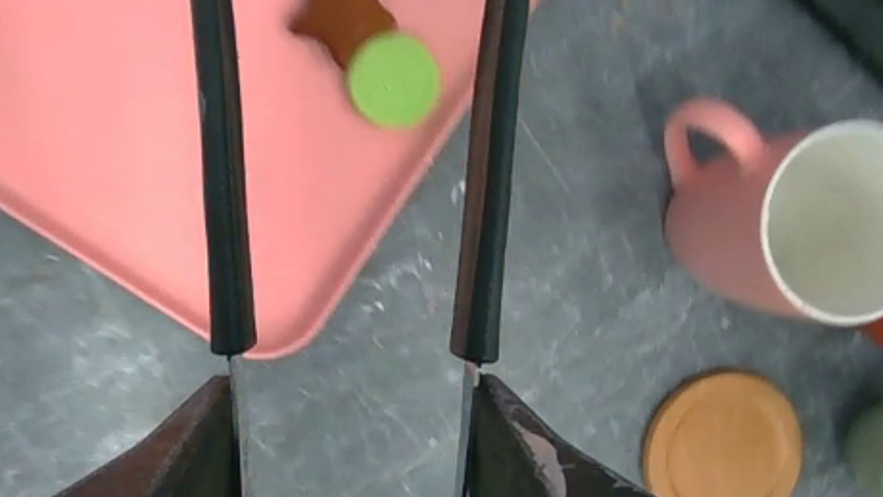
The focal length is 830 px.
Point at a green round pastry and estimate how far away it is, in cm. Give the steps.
Location: (394, 73)
Opposite edges: (360, 47), (427, 114)
Size in the image = sqrt((427 - 360)**2 + (114 - 47)**2) = 95 px
True size ~ 4.4 cm
Depth = focal length * true size / size in the image = 830 * 4.4 / 95 = 38.4 cm
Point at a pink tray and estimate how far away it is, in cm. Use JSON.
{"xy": [43, 77], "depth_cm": 37.9}
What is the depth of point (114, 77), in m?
0.384
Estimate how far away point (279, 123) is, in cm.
39.6
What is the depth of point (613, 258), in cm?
42.9
